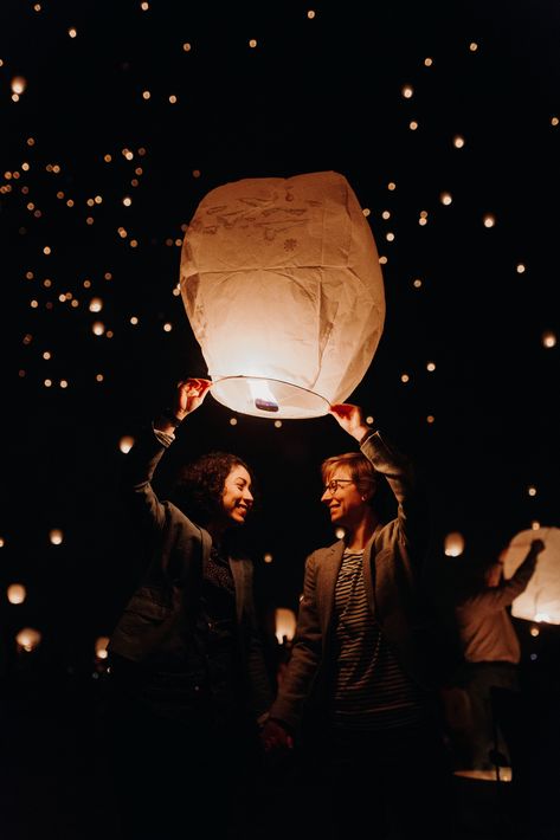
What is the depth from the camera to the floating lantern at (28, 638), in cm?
616.8
